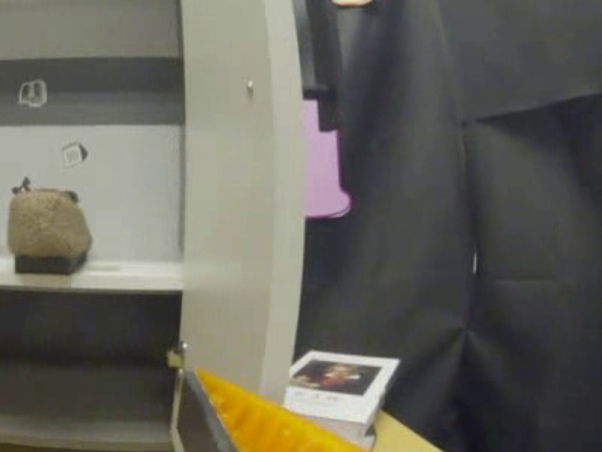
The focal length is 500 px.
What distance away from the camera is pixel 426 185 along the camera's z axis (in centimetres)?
113.6

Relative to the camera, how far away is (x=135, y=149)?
26.80 inches

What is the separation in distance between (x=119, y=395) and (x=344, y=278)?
0.646 metres

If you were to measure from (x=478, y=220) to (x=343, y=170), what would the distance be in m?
0.383

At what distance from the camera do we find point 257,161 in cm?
24.4

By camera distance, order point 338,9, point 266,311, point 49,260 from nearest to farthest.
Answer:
1. point 266,311
2. point 49,260
3. point 338,9

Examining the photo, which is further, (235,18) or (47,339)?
(47,339)

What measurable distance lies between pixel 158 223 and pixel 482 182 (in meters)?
0.791

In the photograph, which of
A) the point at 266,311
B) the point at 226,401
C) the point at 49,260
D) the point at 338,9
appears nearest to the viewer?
the point at 226,401

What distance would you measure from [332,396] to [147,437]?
12.43 inches

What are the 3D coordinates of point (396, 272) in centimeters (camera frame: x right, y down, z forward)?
(23.1, 12.0, 113.4)

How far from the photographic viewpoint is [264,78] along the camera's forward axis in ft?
0.731

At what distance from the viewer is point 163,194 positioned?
69.9 centimetres

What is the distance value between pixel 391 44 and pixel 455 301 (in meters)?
0.695

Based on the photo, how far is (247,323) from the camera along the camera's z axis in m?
0.249

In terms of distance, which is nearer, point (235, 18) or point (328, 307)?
point (235, 18)

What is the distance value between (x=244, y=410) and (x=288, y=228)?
0.106 metres

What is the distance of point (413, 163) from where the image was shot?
1.123 meters

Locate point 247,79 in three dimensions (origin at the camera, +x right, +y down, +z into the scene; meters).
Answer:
(-0.025, -0.087, 0.250)

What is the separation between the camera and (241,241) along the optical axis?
27.2 cm

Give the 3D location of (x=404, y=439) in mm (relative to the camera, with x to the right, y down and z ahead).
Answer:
(214, 391, 749)

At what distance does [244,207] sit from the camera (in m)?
0.263
